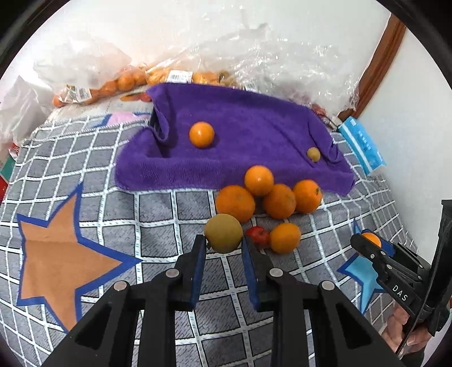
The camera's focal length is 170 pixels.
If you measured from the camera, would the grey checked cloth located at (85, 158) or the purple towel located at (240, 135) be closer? The grey checked cloth is nearer.
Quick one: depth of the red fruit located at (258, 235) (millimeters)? Estimated at 166 millimeters.
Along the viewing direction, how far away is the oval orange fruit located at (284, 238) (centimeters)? Looks like 16.2 centimeters.
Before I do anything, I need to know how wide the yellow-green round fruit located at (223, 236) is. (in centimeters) Somewhere near 2.5 centimeters.
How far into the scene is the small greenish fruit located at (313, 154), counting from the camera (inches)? I'd say 10.4 inches.
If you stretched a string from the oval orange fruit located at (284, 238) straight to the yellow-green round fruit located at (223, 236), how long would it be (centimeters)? Best guess: 7.9 centimeters.
